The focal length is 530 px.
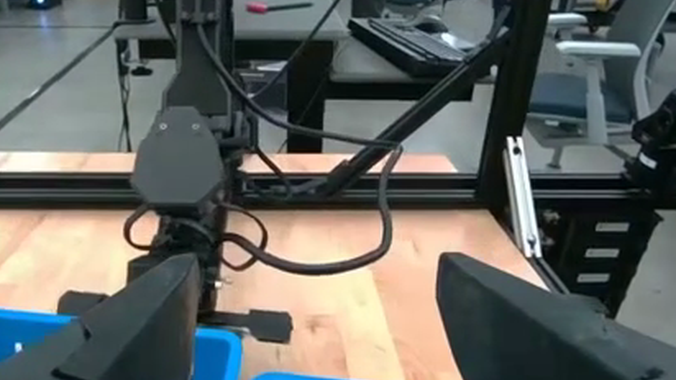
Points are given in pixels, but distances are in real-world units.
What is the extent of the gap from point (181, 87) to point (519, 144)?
439 mm

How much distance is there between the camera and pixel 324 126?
3.643 ft

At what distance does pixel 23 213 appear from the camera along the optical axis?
630 mm

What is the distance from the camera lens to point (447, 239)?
0.659 meters

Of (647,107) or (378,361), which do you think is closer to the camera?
(378,361)

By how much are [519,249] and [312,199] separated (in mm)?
254

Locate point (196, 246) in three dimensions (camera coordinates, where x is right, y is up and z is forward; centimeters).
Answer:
(-11.4, -4.5, 41.5)

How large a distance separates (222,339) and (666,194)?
2.440 feet

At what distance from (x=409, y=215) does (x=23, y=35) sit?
17.173 feet

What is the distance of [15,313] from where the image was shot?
0.661ft

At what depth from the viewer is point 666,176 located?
0.756 meters

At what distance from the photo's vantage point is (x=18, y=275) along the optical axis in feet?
1.724

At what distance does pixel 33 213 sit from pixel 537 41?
64.4 cm

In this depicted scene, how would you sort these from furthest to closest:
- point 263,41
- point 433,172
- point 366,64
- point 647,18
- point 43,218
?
point 647,18, point 366,64, point 263,41, point 433,172, point 43,218

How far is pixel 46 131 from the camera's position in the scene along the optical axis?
9.362 ft

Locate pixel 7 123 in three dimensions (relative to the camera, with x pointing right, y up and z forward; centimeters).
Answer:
(-196.3, 39.4, 292.4)

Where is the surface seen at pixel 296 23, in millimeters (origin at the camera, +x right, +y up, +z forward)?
(-87, 338, 1067)

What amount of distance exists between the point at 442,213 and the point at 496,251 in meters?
0.093

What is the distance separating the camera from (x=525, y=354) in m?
0.081

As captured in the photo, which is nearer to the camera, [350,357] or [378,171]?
[350,357]

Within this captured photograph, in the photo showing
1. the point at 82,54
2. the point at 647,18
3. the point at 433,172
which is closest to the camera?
the point at 433,172

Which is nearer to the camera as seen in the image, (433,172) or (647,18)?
(433,172)

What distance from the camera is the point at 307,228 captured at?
659 millimetres
